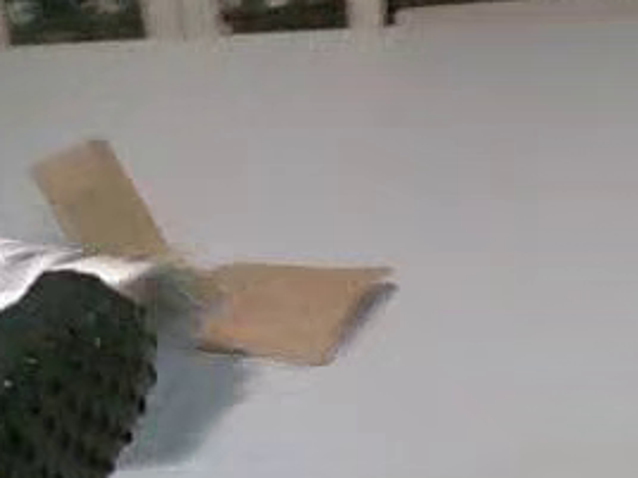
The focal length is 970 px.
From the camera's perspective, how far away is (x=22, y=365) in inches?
3.07

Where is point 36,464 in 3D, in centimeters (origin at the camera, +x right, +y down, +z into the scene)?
(-2.2, 1.8, 7.8)

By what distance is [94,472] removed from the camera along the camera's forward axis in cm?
9.2

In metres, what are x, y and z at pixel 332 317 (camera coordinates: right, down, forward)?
(0.005, 0.027, 0.338)

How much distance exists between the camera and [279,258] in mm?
398

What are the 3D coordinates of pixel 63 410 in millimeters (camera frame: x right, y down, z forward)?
(-22, 15, 84)

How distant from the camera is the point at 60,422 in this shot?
0.274ft

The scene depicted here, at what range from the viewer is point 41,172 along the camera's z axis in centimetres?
36.7

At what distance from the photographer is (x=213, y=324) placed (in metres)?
0.348

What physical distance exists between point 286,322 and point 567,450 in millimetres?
115

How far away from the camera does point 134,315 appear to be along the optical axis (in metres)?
0.103

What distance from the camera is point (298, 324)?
339 millimetres

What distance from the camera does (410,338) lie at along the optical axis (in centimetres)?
33.0
